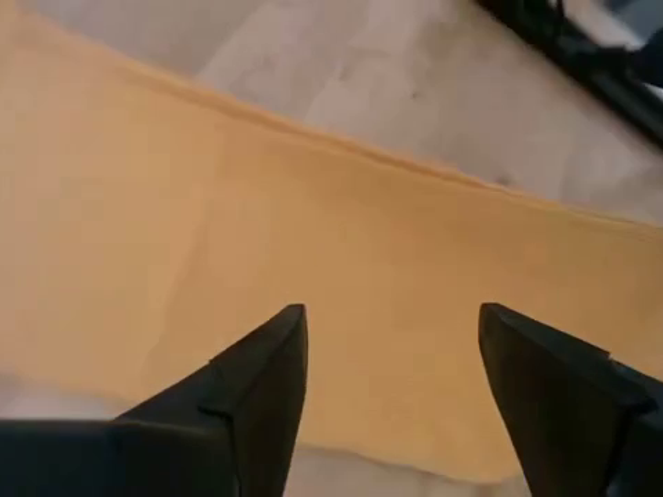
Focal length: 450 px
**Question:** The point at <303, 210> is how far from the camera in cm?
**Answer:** Estimated at 38.6 cm.

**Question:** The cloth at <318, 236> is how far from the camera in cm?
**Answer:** Estimated at 38.2 cm.

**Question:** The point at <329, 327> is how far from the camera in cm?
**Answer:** Estimated at 36.2 cm.

